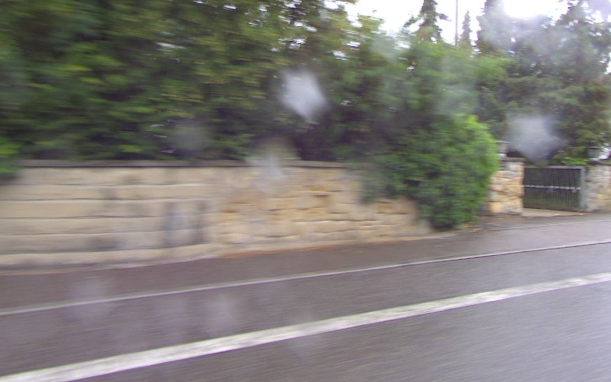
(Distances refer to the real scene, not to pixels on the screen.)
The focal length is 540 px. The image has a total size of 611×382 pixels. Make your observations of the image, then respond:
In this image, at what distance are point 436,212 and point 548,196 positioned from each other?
8.89 m

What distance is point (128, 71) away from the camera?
20.1 ft

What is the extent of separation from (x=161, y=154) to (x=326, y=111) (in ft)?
7.71

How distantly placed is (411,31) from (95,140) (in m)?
5.60

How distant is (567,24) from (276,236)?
11.9 m

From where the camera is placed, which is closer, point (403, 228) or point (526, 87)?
point (403, 228)

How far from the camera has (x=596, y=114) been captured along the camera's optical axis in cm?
1561

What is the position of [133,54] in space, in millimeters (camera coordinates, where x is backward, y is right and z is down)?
(-6086, -2008, -1527)

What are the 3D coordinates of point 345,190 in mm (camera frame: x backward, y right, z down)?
(-8208, 577, -16)

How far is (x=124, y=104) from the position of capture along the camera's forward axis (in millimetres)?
6175

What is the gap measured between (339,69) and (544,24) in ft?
37.1

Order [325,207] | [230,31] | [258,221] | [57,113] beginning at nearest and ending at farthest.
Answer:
[57,113] < [230,31] < [258,221] < [325,207]

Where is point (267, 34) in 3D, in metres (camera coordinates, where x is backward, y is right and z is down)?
(-7.09, -0.51, -2.01)

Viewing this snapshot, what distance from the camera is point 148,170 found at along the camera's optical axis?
20.7 ft

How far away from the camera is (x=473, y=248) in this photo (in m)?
8.08

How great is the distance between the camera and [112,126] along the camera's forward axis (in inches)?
243

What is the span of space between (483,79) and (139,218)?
5033mm

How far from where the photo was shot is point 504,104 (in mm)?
16175

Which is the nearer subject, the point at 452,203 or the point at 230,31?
the point at 230,31

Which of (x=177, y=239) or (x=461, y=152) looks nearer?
(x=177, y=239)

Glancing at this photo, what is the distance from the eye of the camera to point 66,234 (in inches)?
230

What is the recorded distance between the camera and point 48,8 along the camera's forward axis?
18.1ft

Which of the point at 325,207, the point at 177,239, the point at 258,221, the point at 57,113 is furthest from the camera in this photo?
the point at 325,207
